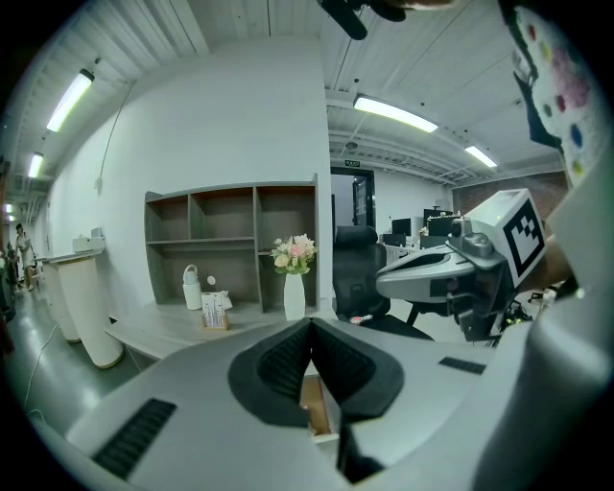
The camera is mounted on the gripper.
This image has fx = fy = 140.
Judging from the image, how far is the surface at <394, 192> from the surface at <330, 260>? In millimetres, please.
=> 3659 mm
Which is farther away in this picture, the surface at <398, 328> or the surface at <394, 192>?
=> The surface at <394, 192>
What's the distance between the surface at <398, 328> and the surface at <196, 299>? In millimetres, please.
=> 1179 mm
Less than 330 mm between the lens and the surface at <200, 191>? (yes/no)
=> No
